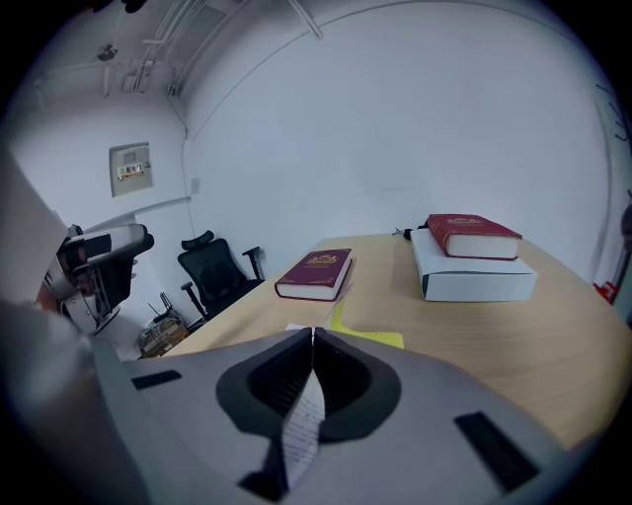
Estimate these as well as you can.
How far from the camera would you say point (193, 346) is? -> Seen from the camera, point (193, 346) lies at a depth of 9.5 inches.
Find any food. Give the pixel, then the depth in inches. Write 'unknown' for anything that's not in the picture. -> unknown
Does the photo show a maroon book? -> Yes
